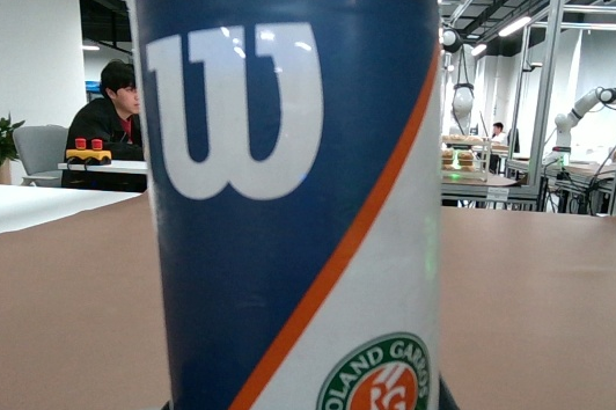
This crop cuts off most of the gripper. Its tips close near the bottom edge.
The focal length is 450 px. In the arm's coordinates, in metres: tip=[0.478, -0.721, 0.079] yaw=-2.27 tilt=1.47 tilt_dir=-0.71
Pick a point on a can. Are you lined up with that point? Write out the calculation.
Can: pixel (288, 59)
Going straight down, the gripper lands: below the image
Error right in the image ≈ -0.004 m
Error up in the image ≈ -0.069 m (measured parallel to the ground, though from here the point appears above the landing spot)
Image right, in the arm's axes = (cos(yaw), sin(yaw)) = (cos(-2.27), sin(-2.27)) = (-0.644, -0.765)
Image up, in the arm's axes = (-sin(yaw), cos(yaw)) = (0.765, -0.644)
Move = error right * image right + error up * image up = -0.004 * (-0.644, -0.765) + (-0.069) * (0.765, -0.644) = (-0.050, 0.047) m
New position = tip + move = (0.478, -0.721) + (-0.050, 0.047) = (0.428, -0.674) m
Distance to move = sqrt((-0.050)^2 + 0.047^2) = 0.069 m
Lined up (within 0.02 m)? 0.069 >= 0.02, so no
